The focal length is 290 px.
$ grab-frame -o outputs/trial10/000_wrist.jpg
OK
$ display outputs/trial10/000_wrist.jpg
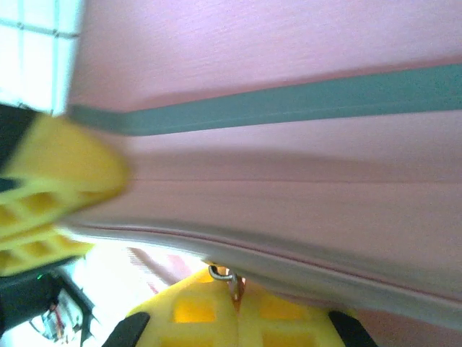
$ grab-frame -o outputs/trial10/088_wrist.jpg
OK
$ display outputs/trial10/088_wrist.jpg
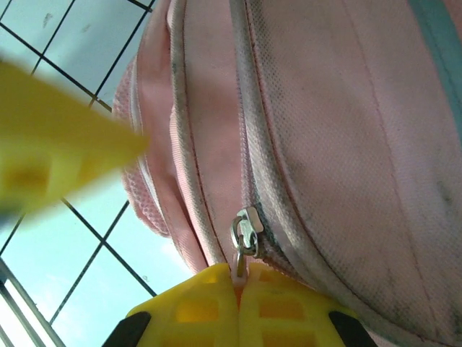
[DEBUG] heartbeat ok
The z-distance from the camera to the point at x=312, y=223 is 0.072 m.
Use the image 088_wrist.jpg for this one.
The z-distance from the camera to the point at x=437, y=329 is 0.079 m.
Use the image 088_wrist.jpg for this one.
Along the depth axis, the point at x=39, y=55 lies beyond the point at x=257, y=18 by 0.237 m.
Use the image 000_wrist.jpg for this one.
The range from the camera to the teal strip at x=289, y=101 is 0.079 m.
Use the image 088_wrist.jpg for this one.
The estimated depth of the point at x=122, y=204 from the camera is 0.256 m.
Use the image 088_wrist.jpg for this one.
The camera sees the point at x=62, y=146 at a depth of 0.070 m.
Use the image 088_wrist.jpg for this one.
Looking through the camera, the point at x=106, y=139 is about 0.078 m away.
